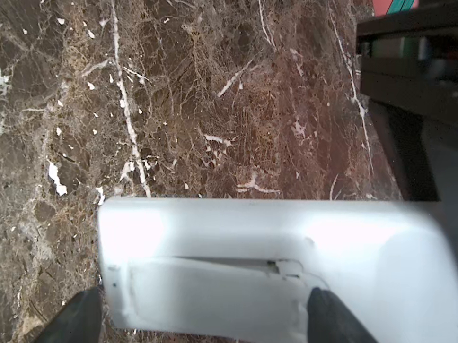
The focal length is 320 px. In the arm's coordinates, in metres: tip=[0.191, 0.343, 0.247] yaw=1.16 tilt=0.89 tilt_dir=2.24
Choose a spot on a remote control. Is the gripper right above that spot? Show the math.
Remote control: at (241, 241)
Spot straight below the gripper: (168, 297)
Offset right in the picture: about 0.016 m
Offset up in the picture: about 0.018 m
Picture right, in the arm's axes = (cos(yaw), sin(yaw)) = (cos(1.16), sin(1.16)) = (0.399, 0.917)
Picture up, in the arm's axes = (-sin(yaw), cos(yaw)) = (-0.917, 0.399)
Move = offset right * picture right + offset up * picture up = 0.016 * (0.399, 0.917) + 0.018 * (-0.917, 0.399) = (-0.010, 0.022) m
Goal = tip + move = (0.191, 0.343) + (-0.010, 0.022) = (0.181, 0.365) m
Length of the move = sqrt((-0.010)^2 + 0.022^2) = 0.024 m
Lined up (within 0.02 m)? 0.024 >= 0.02, so no
